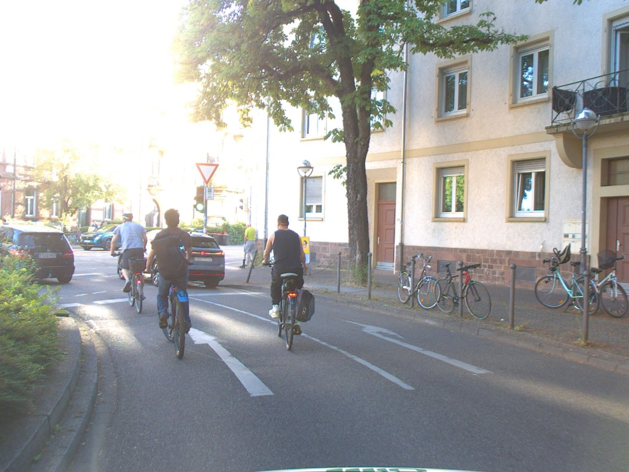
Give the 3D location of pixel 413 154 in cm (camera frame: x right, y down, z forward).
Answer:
(330, -258, 2098)

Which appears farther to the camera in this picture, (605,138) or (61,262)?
(61,262)

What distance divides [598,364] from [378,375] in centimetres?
312

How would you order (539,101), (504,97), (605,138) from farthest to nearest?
(504,97)
(539,101)
(605,138)

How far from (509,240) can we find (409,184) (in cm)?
450

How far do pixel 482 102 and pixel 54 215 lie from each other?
4246 cm

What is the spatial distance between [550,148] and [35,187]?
143 feet

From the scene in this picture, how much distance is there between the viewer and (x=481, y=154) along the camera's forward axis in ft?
61.1

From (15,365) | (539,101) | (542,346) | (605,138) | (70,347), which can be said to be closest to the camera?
(15,365)

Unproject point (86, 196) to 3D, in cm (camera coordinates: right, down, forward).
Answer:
(-1666, -277, 4723)

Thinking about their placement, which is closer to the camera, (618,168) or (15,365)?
(15,365)

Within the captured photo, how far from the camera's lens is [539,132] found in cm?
1678

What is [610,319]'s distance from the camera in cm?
1105

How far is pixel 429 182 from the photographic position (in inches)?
805

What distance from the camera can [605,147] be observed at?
589 inches

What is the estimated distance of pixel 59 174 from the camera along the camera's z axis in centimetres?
4692

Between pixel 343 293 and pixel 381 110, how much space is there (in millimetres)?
5712

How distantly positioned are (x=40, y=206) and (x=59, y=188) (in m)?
3.04

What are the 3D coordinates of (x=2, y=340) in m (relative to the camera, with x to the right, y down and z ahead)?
(-2.34, 0.74, 4.87)

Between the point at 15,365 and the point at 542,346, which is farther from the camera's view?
the point at 542,346

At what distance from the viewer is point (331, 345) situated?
8.84 m

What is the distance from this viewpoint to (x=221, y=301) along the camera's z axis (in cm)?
1447

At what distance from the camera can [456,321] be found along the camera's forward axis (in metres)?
11.3
